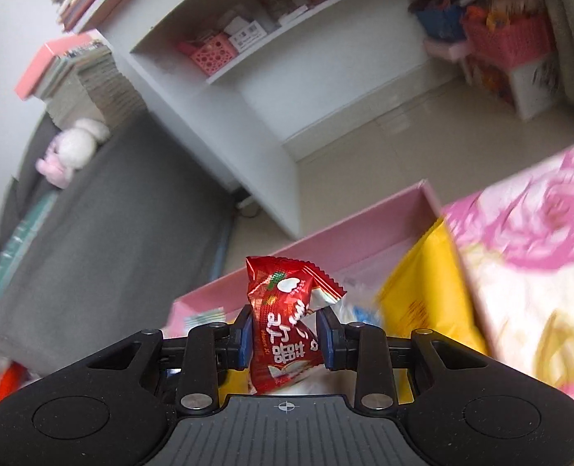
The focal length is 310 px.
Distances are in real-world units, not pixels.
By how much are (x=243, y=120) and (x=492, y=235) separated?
0.790 meters

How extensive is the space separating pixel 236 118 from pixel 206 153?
27.0 centimetres

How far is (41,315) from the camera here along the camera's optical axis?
398mm

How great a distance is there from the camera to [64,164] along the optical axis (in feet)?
2.022

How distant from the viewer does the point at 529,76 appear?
495mm

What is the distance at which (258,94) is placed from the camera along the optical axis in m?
0.950

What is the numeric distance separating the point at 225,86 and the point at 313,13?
13.91 inches

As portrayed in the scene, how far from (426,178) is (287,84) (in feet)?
1.790

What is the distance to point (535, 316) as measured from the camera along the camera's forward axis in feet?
0.427

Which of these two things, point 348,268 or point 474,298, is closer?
point 474,298

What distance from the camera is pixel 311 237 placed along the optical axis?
22.4 cm

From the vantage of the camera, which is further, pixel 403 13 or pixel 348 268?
pixel 403 13

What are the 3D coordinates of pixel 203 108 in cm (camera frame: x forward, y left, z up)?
(66.4, 19.6, 29.2)

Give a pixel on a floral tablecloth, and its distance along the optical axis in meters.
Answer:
(542,266), 0.143 meters

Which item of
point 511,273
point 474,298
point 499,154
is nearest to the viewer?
point 474,298

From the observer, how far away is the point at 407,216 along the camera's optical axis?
0.205 meters

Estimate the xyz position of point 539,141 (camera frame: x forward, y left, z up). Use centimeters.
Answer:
(52.5, -60.3, 22.2)

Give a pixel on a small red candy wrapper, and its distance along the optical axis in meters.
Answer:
[283,328], 0.122 meters

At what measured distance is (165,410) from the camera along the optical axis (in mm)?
50
